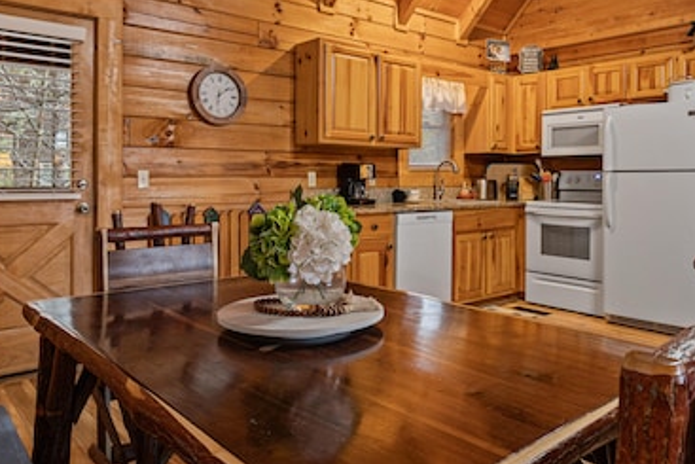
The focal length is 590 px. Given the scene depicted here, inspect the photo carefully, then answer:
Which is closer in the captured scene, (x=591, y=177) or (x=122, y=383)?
(x=122, y=383)

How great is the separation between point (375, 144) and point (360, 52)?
712mm

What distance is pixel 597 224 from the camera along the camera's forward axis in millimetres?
4586

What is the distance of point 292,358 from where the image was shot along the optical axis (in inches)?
49.4

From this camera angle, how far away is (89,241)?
3.56m

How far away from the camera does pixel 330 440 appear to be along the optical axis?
0.87m

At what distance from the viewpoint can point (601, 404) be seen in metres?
1.00

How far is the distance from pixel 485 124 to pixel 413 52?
0.96m

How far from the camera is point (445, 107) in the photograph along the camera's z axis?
528cm

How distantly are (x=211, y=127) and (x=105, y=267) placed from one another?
83.0 inches

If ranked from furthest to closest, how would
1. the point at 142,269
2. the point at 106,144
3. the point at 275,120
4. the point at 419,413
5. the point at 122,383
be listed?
the point at 275,120 → the point at 106,144 → the point at 142,269 → the point at 122,383 → the point at 419,413

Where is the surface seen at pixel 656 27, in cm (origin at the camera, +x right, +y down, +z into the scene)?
(256, -169, 469)

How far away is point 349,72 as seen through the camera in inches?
168

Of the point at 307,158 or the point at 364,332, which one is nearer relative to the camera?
the point at 364,332

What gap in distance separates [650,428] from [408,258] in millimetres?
3897

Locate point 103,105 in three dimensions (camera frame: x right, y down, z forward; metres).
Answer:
(-1.43, -0.75, 3.47)

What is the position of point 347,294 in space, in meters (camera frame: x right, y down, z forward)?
(0.00, 0.17, 1.71)

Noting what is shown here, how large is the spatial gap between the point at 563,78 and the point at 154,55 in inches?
133

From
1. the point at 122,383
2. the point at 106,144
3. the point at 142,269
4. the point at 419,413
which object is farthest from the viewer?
the point at 106,144

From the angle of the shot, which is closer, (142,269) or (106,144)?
(142,269)

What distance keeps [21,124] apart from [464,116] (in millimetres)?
3750

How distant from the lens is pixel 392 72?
179 inches

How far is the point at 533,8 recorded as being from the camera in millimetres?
5624
